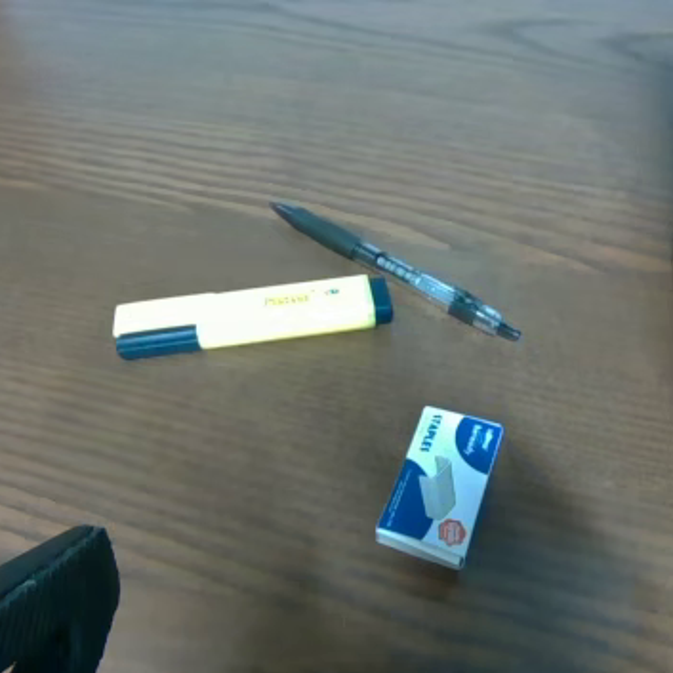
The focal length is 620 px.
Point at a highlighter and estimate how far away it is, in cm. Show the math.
Location: (206, 321)
Endpoints: (113, 333), (389, 298)
Size in pixels = √((389 - 113)² + (333 - 298)²) = 278 px
Real size ≈ 11.6 cm
Distance = focal length · real size / size in pixels = 620 · 11.6 / 278 = 25.9 cm
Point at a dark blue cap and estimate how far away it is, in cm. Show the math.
Location: (164, 342)
Endpoints: (116, 349), (198, 337)
Size in pixels = √((198 - 116)² + (349 - 337)²) = 83 px
Real size ≈ 3.3 cm
Distance = focal length · real size / size in pixels = 620 · 3.3 / 83 = 24.7 cm
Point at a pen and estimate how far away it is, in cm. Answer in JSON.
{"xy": [464, 305], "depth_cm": 27.9}
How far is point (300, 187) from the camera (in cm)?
33.8
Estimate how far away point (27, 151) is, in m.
0.35
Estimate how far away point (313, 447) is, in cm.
23.9
